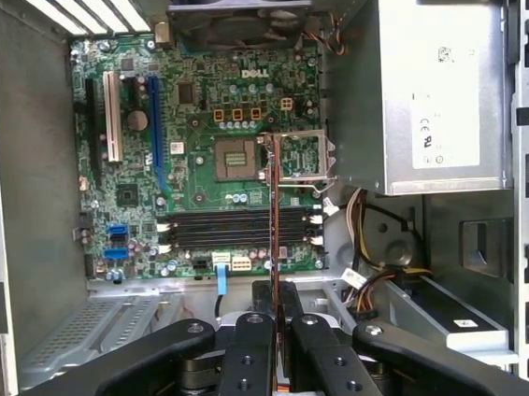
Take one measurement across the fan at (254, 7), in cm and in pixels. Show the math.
True size ≈ 8.7 cm
Edge pixels: (168, 9), (310, 6)
Size in the image = √((310 − 168)² + (9 − 6)²) = 142 px
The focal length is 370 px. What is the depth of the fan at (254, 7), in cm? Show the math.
Depth = focal length × true size ÷ size in the image = 370 × 8.7 ÷ 142 = 22.7 cm
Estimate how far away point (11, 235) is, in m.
0.266
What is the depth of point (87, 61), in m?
0.363
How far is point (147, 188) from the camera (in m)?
0.373
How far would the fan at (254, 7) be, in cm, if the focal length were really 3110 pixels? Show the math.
Depth = focal length × true size ÷ size in the image = 3110 × 8.7 ÷ 142 = 190.5 cm
